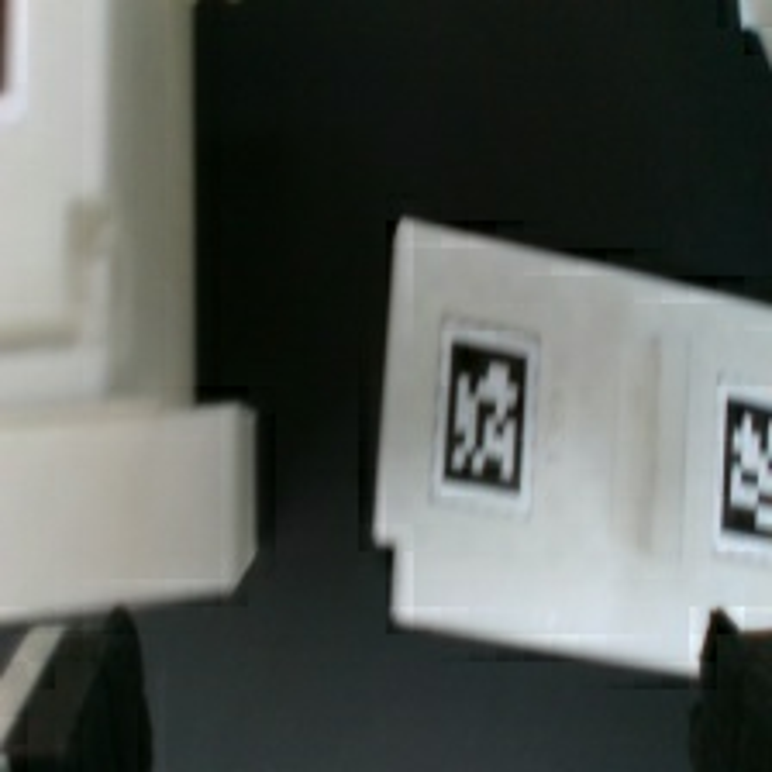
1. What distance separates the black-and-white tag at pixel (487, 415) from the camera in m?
0.138 m.
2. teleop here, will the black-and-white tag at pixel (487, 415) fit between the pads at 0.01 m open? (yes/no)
No.
